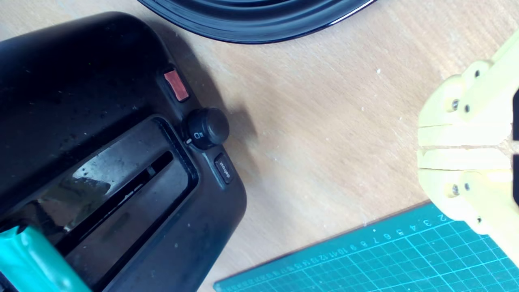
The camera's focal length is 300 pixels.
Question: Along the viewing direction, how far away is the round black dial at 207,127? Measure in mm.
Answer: 256 mm

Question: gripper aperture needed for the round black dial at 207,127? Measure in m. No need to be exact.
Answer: 0.04 m

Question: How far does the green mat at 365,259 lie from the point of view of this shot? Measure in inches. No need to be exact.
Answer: 13 in

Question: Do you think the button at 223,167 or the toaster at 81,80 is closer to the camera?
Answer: The toaster

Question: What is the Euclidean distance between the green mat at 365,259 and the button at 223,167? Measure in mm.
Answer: 197 mm

